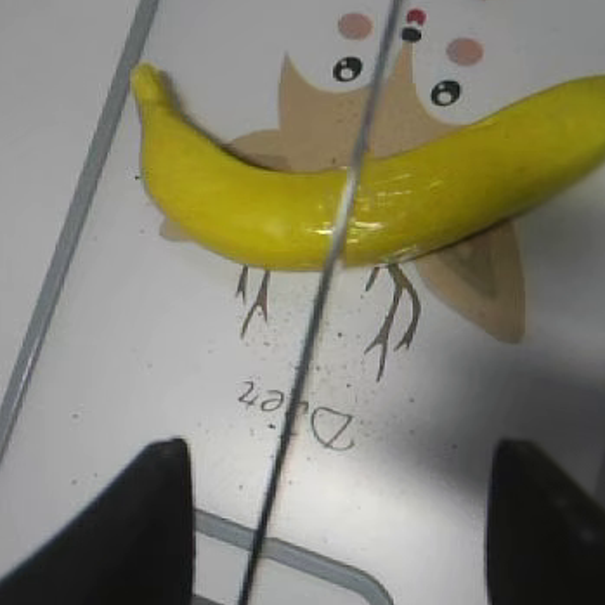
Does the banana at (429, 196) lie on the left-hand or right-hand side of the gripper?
right

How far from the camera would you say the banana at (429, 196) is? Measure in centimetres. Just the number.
27.9

